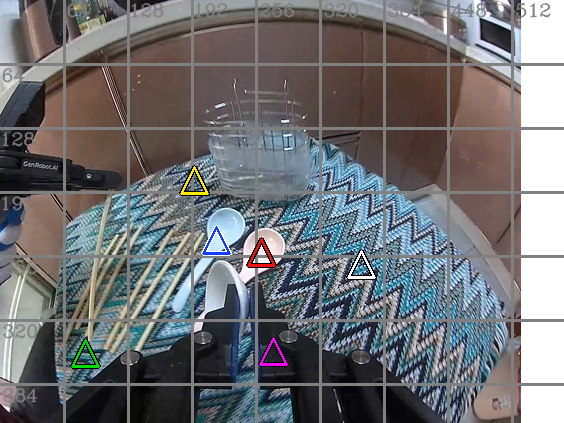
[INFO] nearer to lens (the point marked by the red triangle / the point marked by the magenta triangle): the point marked by the magenta triangle
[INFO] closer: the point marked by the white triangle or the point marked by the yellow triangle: the point marked by the white triangle
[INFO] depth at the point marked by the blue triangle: 29.9 centimetres
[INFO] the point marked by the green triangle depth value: 19.0 centimetres
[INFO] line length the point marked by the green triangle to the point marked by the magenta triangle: 28.2 centimetres
